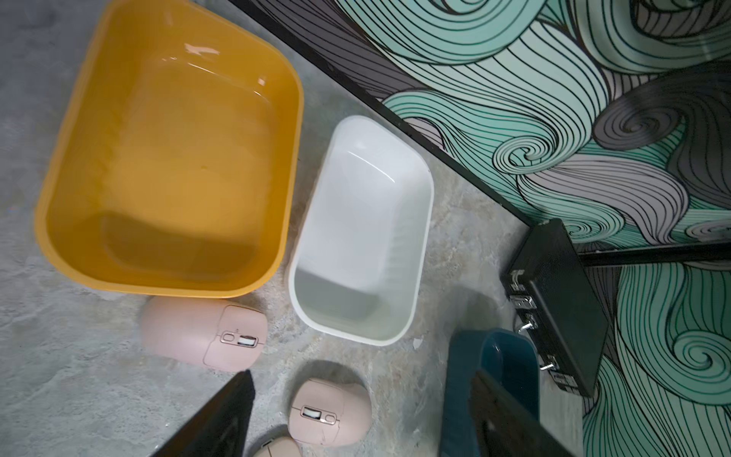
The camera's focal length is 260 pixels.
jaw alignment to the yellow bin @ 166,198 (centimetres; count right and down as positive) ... (-19, 0)
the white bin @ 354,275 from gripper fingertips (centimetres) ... 26
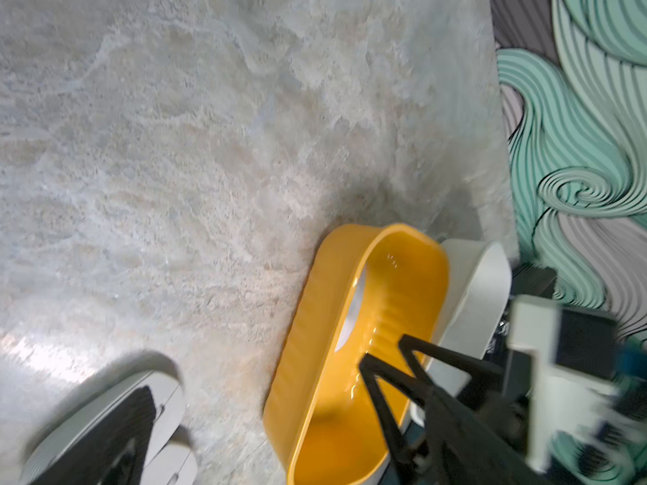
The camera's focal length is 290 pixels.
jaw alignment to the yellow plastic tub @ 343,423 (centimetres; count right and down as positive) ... (7, 27)
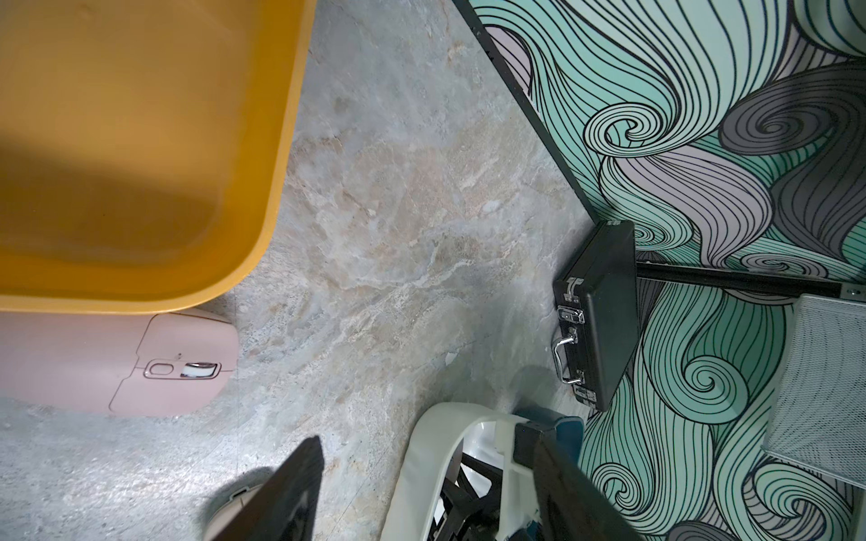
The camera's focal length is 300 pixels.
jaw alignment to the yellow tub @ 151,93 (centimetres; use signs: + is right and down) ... (-15, -10)
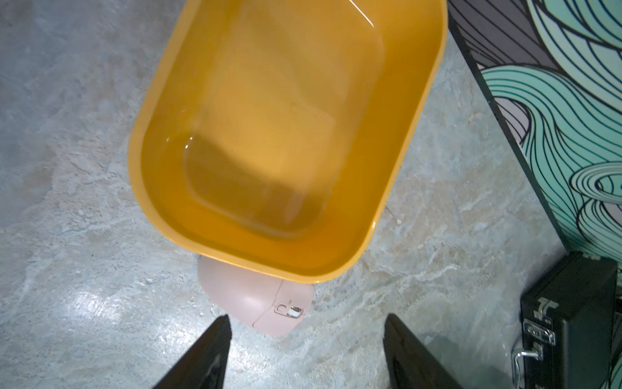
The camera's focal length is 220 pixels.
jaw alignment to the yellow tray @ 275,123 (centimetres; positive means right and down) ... (-3, -6)
